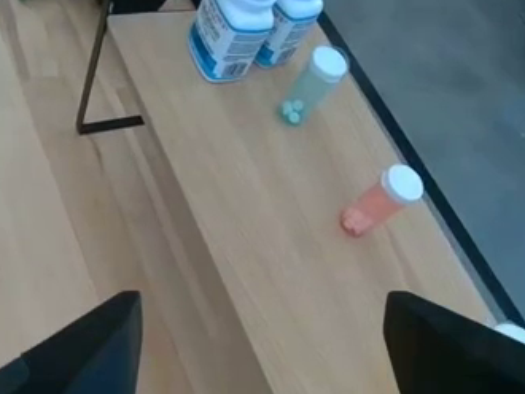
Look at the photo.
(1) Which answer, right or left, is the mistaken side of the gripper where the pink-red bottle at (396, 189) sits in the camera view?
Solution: Left.
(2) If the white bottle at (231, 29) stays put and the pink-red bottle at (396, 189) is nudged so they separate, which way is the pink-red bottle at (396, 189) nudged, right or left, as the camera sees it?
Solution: Right.
